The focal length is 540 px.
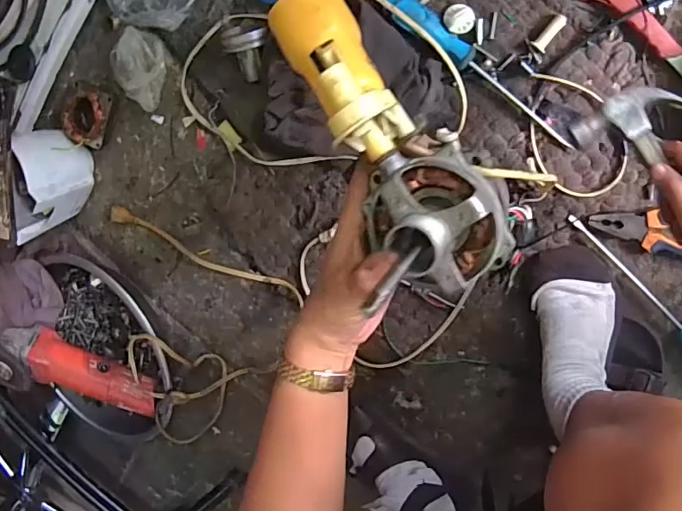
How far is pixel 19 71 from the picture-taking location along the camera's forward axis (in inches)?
22.86

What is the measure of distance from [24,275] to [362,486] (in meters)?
0.563

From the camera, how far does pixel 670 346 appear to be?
54.9 cm

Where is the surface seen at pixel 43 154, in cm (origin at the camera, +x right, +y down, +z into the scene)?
(-37.1, -11.8, 57.4)

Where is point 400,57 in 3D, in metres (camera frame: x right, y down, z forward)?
(0.052, -0.187, 0.480)

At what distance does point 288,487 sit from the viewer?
1.151ft

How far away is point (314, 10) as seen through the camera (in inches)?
12.94

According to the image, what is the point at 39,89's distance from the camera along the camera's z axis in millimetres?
613

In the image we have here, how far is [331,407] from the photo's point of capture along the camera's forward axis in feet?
1.184

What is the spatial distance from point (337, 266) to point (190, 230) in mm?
398

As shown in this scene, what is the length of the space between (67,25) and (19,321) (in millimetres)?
414

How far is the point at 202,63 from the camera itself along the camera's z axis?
59.2cm

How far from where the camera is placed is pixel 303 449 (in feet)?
1.154

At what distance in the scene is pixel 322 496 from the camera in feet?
1.171

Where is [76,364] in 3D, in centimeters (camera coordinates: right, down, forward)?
(-37.0, 14.7, 66.1)
